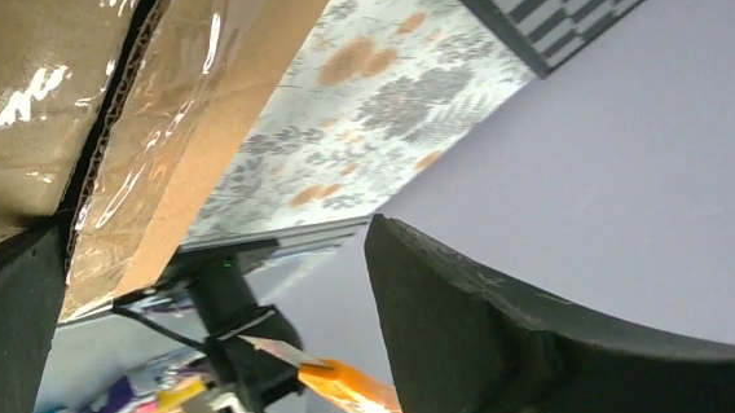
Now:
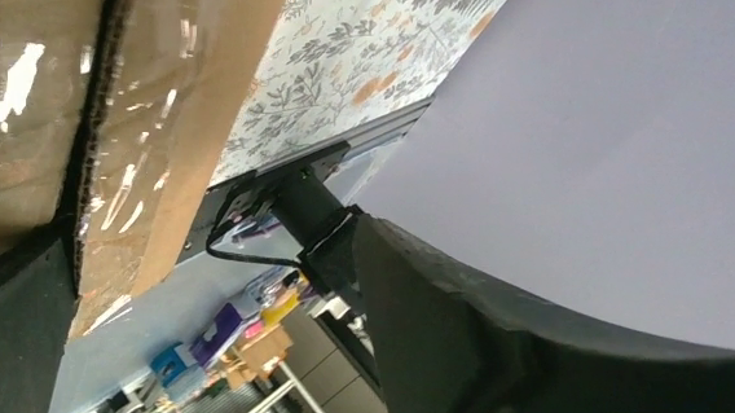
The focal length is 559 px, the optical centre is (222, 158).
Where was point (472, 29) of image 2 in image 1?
[419, 162]
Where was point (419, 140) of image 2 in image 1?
[351, 255]
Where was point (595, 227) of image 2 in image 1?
hidden
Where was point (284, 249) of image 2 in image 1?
[194, 331]
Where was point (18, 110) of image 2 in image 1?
moved
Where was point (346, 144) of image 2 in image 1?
[276, 242]
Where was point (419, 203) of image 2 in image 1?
[338, 317]
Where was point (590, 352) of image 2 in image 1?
on the gripper
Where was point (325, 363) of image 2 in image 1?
out of view
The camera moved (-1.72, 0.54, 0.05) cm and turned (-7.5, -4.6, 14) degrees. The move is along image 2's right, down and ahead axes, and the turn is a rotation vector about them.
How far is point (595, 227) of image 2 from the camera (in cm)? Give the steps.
Match in image 1: hidden, so can't triangulate
Estimated depth: about 69.1 cm
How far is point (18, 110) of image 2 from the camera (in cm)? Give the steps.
Match in image 1: it moved, so can't triangulate
Estimated depth: about 9.5 cm
